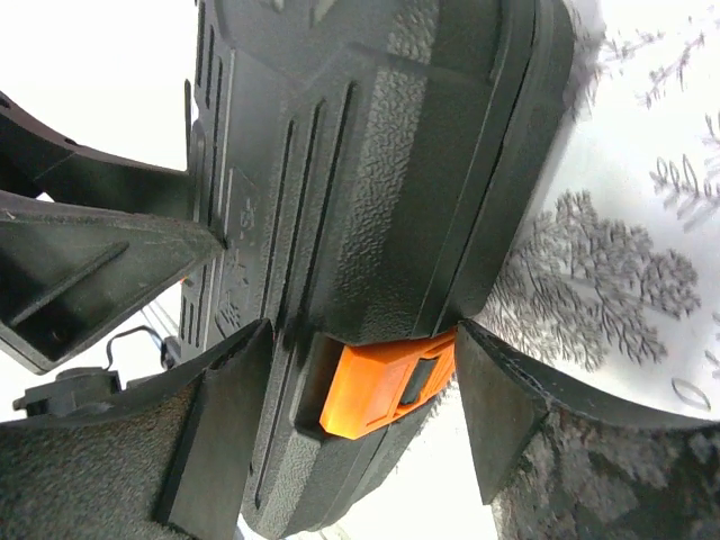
Operator: How far must I translate sideways so my jaws align with the flipped-out orange latch? I need it in mm. Digits only. Use signs: + is right.
Robot: 7
Operator: How far would my fingertips travel in a straight line to get to the tool case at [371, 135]? I need it in mm. Digits only.
Robot: 71
